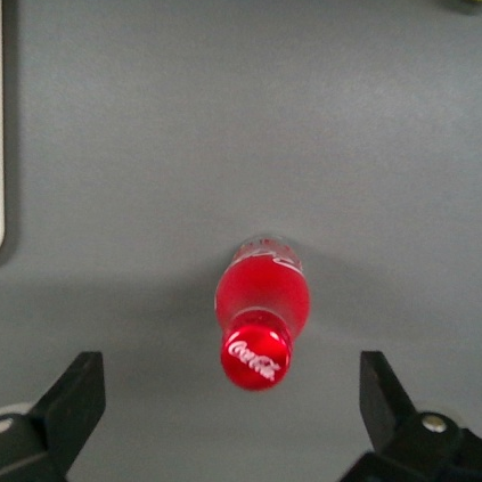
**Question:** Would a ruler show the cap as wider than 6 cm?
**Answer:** No.

